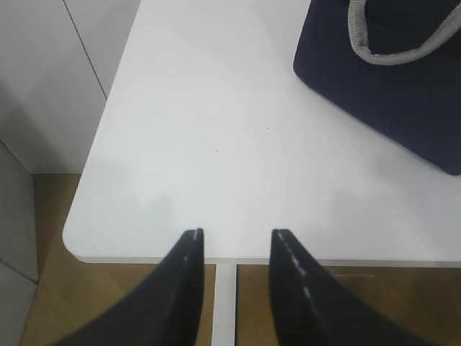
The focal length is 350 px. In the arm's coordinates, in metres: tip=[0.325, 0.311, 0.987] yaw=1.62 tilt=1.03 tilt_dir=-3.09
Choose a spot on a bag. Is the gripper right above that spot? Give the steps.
Bag: at (389, 80)
Spot straight below the gripper: below the picture
Offset right in the picture ≈ 0.142 m
Offset up in the picture ≈ 0.214 m
Picture right, in the arm's axes = (cos(yaw), sin(yaw)) = (cos(1.62), sin(1.62)) = (-0.049, 0.999)
Picture up, in the arm's axes = (-sin(yaw), cos(yaw)) = (-0.999, -0.049)
Move = offset right · picture right + offset up · picture up = 0.142 · (-0.049, 0.999) + 0.214 · (-0.999, -0.049) = (-0.221, 0.131) m
New position = tip + move = (0.325, 0.311) + (-0.221, 0.131) = (0.104, 0.442) m
Length of the move = √((-0.221)² + 0.131²) = 0.257 m
Lined up (within 0.02 m)? 0.257 ≥ 0.02, so no
